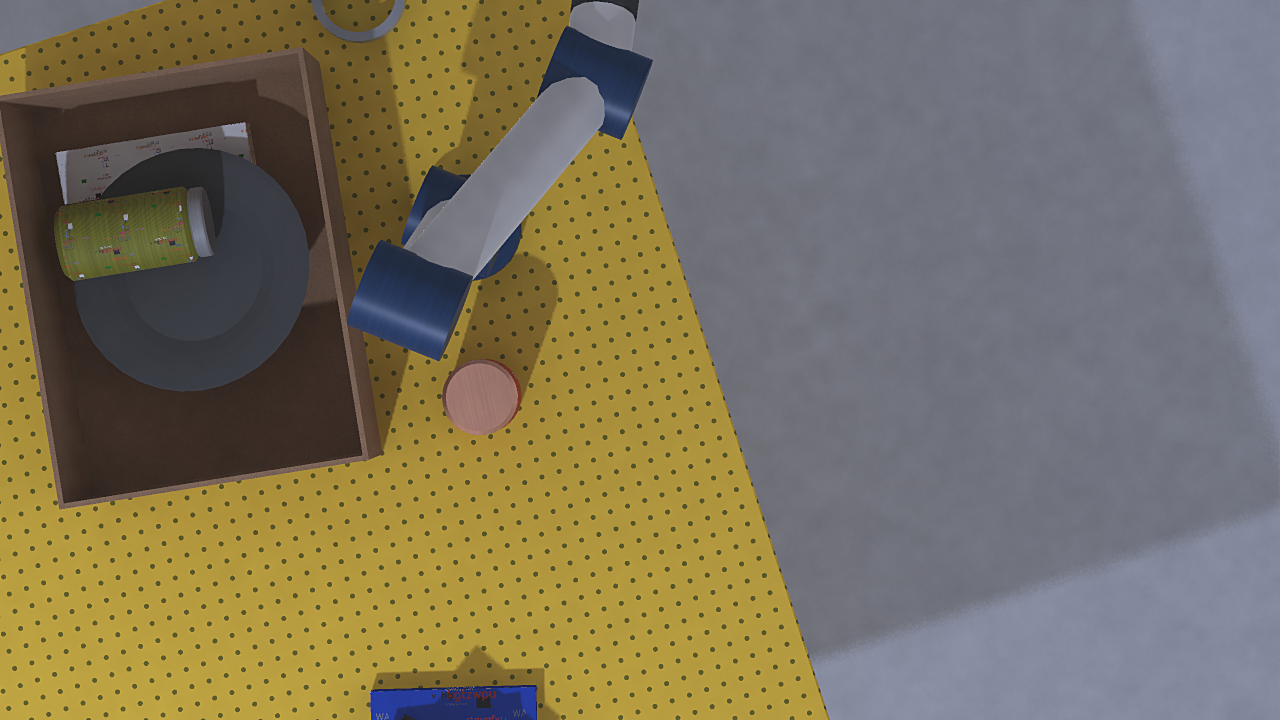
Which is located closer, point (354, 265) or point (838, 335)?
point (354, 265)

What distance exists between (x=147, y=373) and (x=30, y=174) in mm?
229

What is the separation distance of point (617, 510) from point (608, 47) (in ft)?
1.659

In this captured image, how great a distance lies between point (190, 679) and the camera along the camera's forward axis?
3339 millimetres

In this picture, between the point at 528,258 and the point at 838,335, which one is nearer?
the point at 528,258

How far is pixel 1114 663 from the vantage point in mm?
4286

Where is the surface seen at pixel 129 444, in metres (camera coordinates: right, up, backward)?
(-0.514, -0.085, -3.335)

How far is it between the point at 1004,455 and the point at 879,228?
0.335 meters

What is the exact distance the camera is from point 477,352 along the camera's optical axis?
10.950ft

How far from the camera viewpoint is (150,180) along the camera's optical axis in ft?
10.798

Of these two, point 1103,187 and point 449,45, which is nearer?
point 449,45

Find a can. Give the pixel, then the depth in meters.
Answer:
[481,396], 3.228 meters

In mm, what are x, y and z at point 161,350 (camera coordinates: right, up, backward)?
(-473, 9, -3271)

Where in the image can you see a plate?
(207, 296)

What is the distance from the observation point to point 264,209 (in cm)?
326.9

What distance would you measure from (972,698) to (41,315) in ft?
5.093

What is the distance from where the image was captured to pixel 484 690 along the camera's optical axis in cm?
331.6

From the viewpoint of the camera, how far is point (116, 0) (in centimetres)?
428.2

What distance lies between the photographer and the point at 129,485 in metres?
3.335
